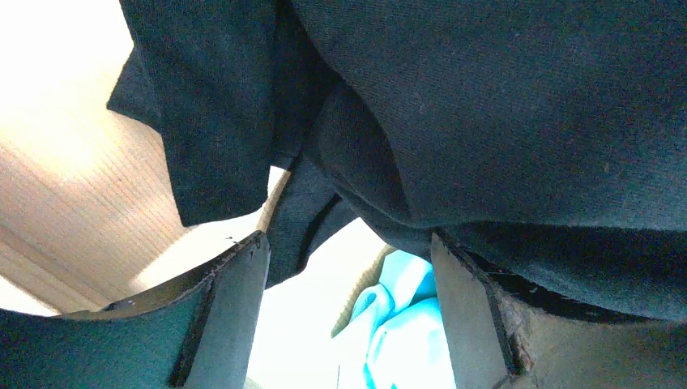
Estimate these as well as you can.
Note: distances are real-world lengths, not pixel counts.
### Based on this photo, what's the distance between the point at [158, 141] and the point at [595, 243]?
15.7 centimetres

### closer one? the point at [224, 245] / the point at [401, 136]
the point at [401, 136]

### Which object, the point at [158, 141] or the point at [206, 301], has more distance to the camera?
the point at [158, 141]

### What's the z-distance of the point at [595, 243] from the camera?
9.2 centimetres

